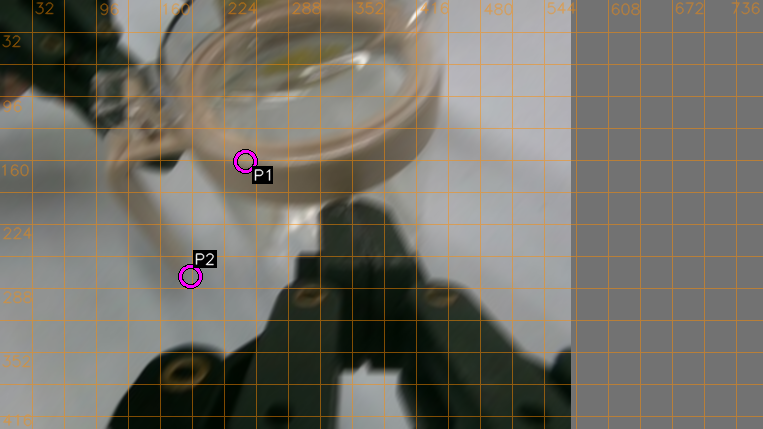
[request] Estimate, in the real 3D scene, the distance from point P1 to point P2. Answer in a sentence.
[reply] Measured point to point, point P1 and point P2 are 10.0 cm apart.
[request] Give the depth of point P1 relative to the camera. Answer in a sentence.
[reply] The camera is separated from point P1 by 11.0 cm.
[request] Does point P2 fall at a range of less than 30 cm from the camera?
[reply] Yes.
